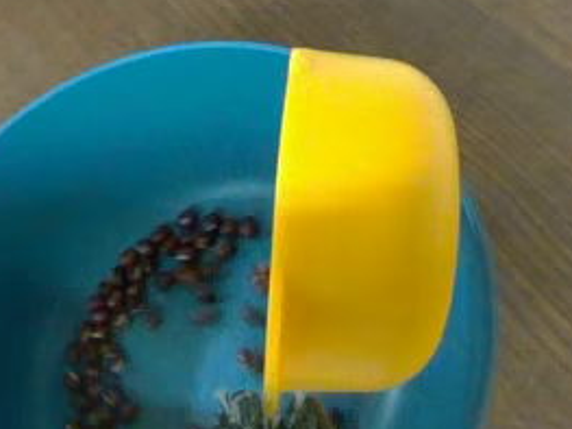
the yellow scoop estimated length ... 1.9 inches.
